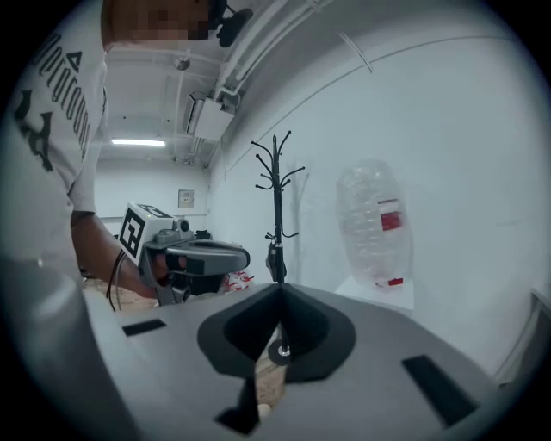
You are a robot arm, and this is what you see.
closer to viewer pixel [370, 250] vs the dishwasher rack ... not in this picture
pixel of the black coat rack ... [275, 189]
